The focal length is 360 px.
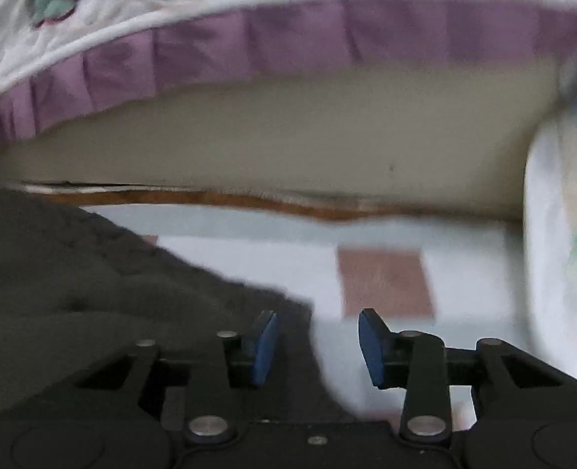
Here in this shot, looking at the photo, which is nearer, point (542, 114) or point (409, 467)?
point (409, 467)

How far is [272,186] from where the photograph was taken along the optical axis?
0.299 m

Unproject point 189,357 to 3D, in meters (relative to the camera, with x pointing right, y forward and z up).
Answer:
(-0.025, 0.085, -0.030)

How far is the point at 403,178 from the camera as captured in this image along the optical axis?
31.1 centimetres

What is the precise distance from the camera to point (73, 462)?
4.3 centimetres

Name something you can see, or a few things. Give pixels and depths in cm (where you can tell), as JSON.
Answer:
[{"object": "sweater", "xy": [46, 279]}, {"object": "beige wall", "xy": [270, 141], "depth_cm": 28.8}, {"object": "checked bed sheet", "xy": [384, 279], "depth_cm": 23.9}]

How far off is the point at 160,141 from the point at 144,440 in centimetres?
27.3

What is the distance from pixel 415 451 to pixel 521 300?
0.236 meters

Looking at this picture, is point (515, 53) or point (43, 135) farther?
point (43, 135)

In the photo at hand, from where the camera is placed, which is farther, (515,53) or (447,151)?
(447,151)

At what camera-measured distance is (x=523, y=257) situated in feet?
0.864

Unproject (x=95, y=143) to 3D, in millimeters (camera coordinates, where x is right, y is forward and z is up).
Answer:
(-171, 287, 79)

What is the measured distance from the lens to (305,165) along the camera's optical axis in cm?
30.5

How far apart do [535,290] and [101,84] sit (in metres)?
0.346

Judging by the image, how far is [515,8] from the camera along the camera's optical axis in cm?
16.6

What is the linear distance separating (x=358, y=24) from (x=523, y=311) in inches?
8.95

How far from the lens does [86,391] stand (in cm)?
6.3

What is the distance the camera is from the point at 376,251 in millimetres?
257
